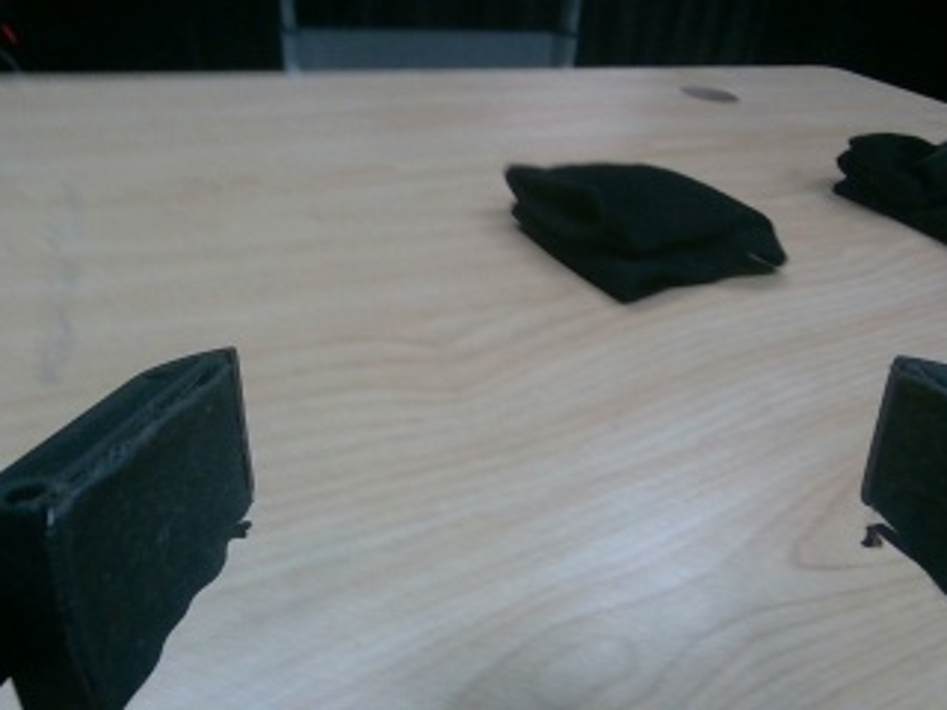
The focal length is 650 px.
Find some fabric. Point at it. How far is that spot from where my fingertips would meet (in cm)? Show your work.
Where the fingertips would meet: pixel (552, 398), depth: about 11.4 cm
Fabric: pixel (637, 229), depth: about 27.3 cm
Ahead = object depth - fingertip depth = 27.3 - 11.4 = 15.9 cm
Right of the fingertips: about 5.0 cm
Down from the fingertips: about -6.1 cm
Distance = sqrt(ahead^2 + right^2 + down^2) = sqrt(15.9^2 + 5.0^2 + (-6.1)^2) = 17.7 cm
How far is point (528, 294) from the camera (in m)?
0.260
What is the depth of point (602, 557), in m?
0.161
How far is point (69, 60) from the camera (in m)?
1.490
